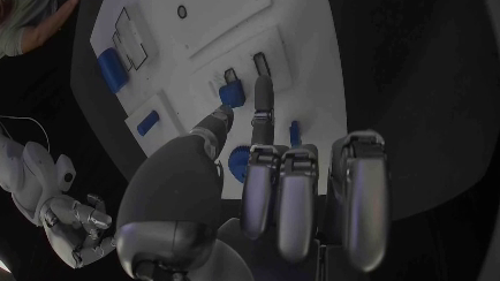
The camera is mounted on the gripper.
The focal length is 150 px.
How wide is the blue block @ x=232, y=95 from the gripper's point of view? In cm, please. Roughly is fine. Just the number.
3
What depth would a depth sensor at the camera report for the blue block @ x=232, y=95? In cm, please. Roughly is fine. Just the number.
16
